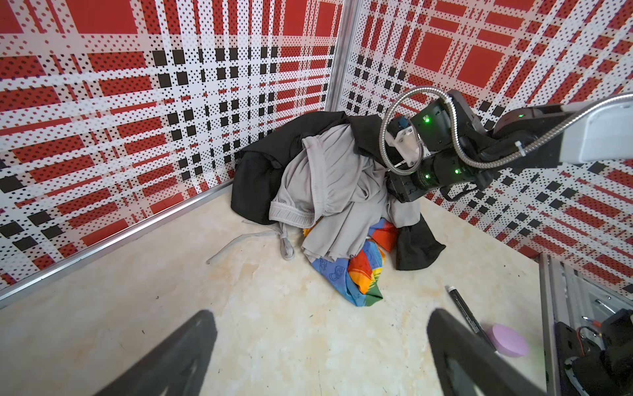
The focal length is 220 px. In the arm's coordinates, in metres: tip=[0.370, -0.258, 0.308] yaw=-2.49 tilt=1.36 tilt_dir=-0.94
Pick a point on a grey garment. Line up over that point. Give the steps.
Grey garment: at (325, 191)
Spot straight below the gripper: below the picture
Offset right in the picture ≈ 0.032 m
Offset up in the picture ≈ 0.291 m
Picture right, in the arm's axes = (cos(yaw), sin(yaw)) = (cos(-2.49), sin(-2.49)) = (-0.795, -0.606)
Picture up, in the arm's axes = (-sin(yaw), cos(yaw)) = (0.606, -0.795)
Move = offset right × picture right + offset up × picture up = 0.032 × (-0.795, -0.606) + 0.291 × (0.606, -0.795) = (0.151, -0.251) m
New position = tip + move = (0.370, -0.258) + (0.151, -0.251) = (0.521, -0.509) m
Length of the move = √(0.151² + (-0.251)²) = 0.293 m
Lined up before the move (within 0.02 m)? 0.293 ≥ 0.02, so no
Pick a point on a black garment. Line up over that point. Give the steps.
Black garment: at (260, 185)
Spot straight below the gripper: below the picture
Offset right in the picture ≈ -0.100 m
Offset up in the picture ≈ 0.338 m
Picture right, in the arm's axes = (cos(yaw), sin(yaw)) = (cos(-2.49), sin(-2.49)) = (-0.795, -0.606)
Picture up, in the arm's axes = (-sin(yaw), cos(yaw)) = (0.606, -0.795)
Move = offset right × picture right + offset up × picture up = -0.100 × (-0.795, -0.606) + 0.338 × (0.606, -0.795) = (0.284, -0.208) m
New position = tip + move = (0.370, -0.258) + (0.284, -0.208) = (0.654, -0.466) m
Length of the move = √(0.284² + (-0.208)²) = 0.352 m
Lined up before the move (within 0.02 m)? 0.352 ≥ 0.02, so no
